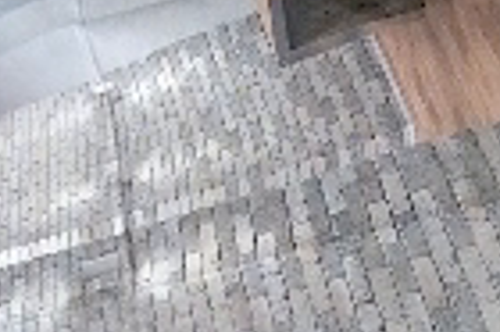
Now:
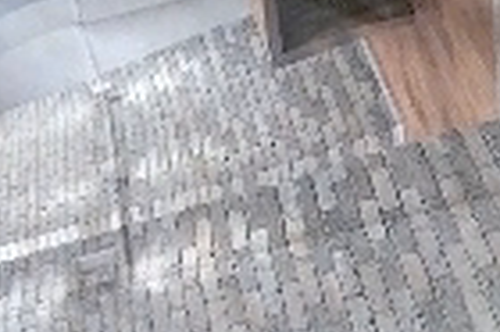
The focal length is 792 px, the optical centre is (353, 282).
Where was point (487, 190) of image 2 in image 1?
out of view
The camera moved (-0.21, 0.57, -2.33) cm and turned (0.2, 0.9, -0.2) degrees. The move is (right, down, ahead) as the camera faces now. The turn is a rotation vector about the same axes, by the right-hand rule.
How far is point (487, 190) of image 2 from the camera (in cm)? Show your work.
In image 1: out of view, so can't triangulate
Depth ≈ 58.9 cm
